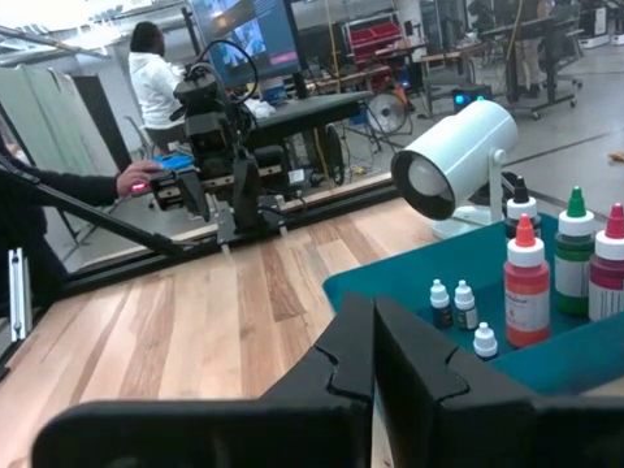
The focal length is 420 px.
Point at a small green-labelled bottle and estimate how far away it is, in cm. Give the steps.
Location: (576, 232)
Edges: (567, 312), (580, 189)
Span in the image = √((580 - 567)² + (312 - 189)²) = 124 px
Physical span ≈ 11.4 cm
Depth = focal length × physical span / span in the image = 420 × 11.4 / 124 = 38.6 cm
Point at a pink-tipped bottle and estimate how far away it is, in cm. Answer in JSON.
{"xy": [616, 259], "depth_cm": 31.9}
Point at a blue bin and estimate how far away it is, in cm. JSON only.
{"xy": [593, 351], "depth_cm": 30.4}
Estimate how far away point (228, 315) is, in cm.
55.1
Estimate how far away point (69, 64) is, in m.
3.984
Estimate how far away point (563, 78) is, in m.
4.168
